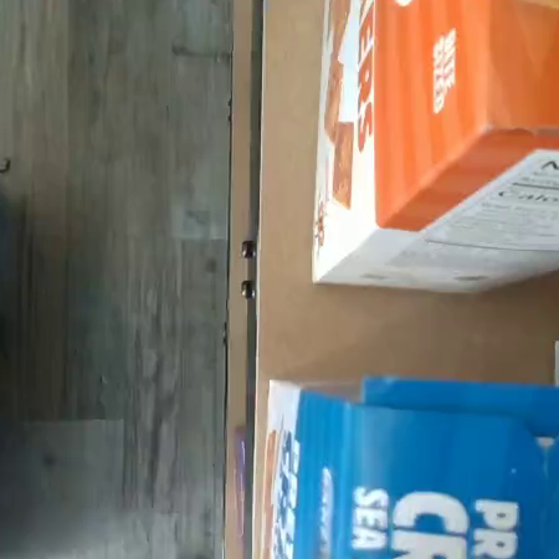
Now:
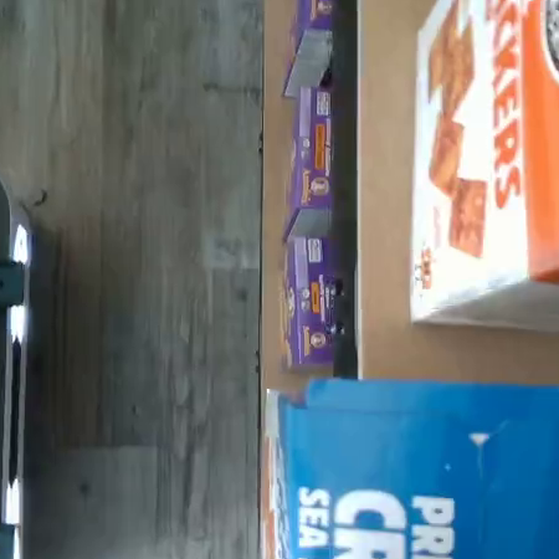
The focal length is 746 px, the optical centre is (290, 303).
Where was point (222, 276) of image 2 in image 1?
[192, 247]
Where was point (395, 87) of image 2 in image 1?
[302, 31]
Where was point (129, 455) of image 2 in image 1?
[95, 427]
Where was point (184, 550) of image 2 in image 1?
[150, 523]
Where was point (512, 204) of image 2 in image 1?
[367, 145]
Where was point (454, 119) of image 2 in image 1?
[338, 58]
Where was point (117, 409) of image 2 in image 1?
[83, 381]
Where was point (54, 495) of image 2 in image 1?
[18, 467]
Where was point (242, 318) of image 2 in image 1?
[211, 290]
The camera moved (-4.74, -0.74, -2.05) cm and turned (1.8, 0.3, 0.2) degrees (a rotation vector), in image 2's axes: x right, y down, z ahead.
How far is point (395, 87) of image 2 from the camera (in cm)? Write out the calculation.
Match in image 1: (302, 31)
Lens distortion: small
Corrected for the turn = (302, 31) rotated by (-1.8, -0.3, -0.2) degrees = (297, 57)
Shift in x = 297 − 395 = -98 px
Pixels from centre = 297 − 290 = 7 px
Depth = (focal length × move right − pixels from centre × move ahead) / shift = (746 × (-4.74) − 7 × (-2.05)) / (-98) = (-3536.04 − (-14.35)) / (-98) = -3521.69 / (-98) = 35.9 cm
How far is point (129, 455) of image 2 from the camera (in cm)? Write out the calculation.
Match in image 1: (95, 427)
Lens distortion: small
Corrected for the turn = (95, 427) rotated by (-1.8, -0.3, -0.2) degrees = (90, 452)
Shift in x = 90 − 129 = -39 px
Pixels from centre = 90 − 290 = -200 px
Depth = (focal length × move right − pixels from centre × move ahead) / shift = (746 × (-4.74) − (-200) × (-2.05)) / (-39) = (-3536.04 − 410) / (-39) = -3946.04 / (-39) = 101.2 cm
